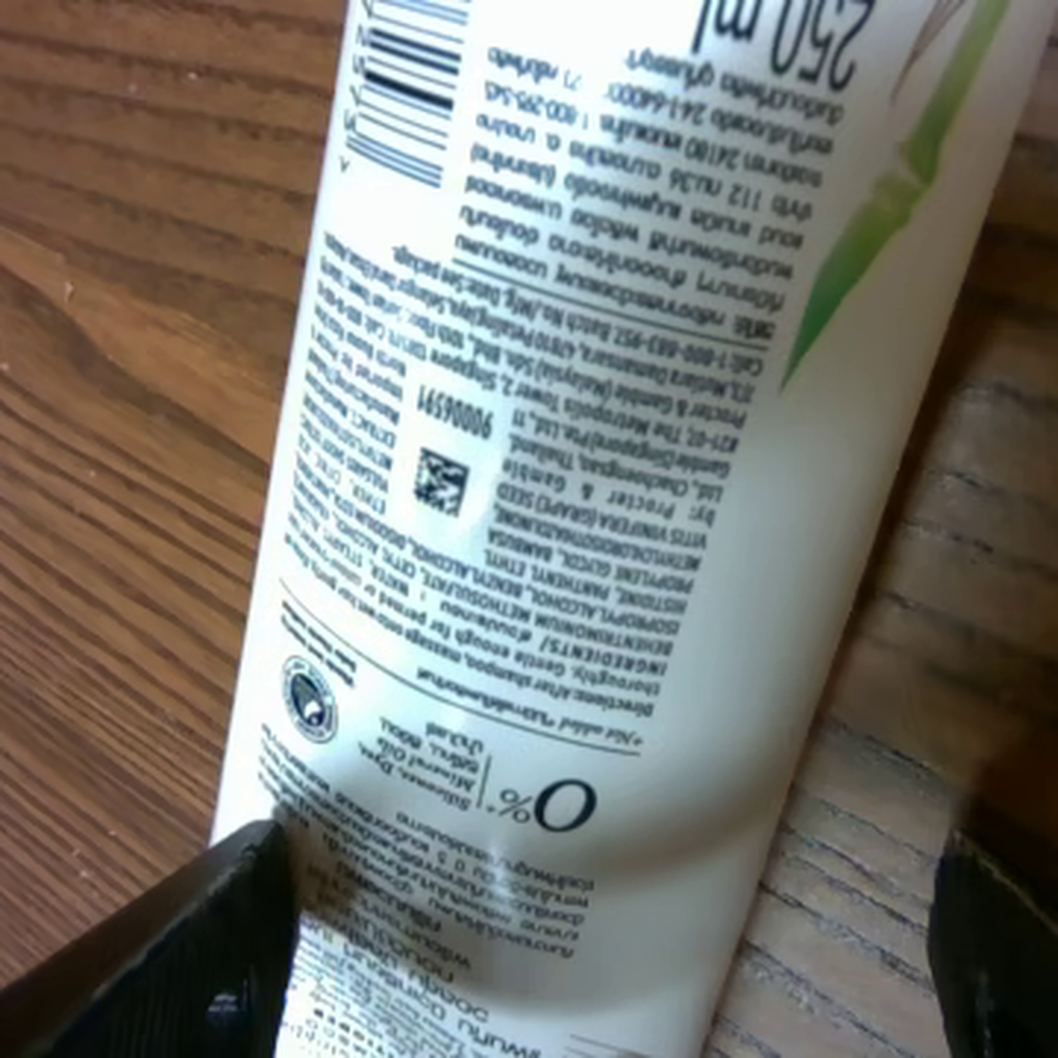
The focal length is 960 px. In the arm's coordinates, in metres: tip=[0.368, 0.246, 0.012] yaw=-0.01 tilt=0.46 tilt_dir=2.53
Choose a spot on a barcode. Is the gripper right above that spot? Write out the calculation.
Barcode: at (412, 69)
Spot straight below the gripper: (606, 874)
Error right in the picture ≈ -0.004 m
Error up in the picture ≈ 0.069 m
Picture right, in the arm's axes = (cos(yaw), sin(yaw)) = (cos(-0.01), sin(-0.01)) = (1.000, -0.010)
Picture up, in the arm's axes = (-sin(yaw), cos(yaw)) = (0.010, 1.000)
Move = error right × picture right + error up × picture up = -0.004 × (1.000, -0.010) + 0.069 × (0.010, 1.000) = (-0.003, 0.069) m
Goal = tip + move = (0.368, 0.246) + (-0.003, 0.069) = (0.365, 0.315) m
Distance to move = √((-0.003)² + 0.069²) = 0.069 m
Lined up (within 0.02 m)? 0.069 ≥ 0.02, so no
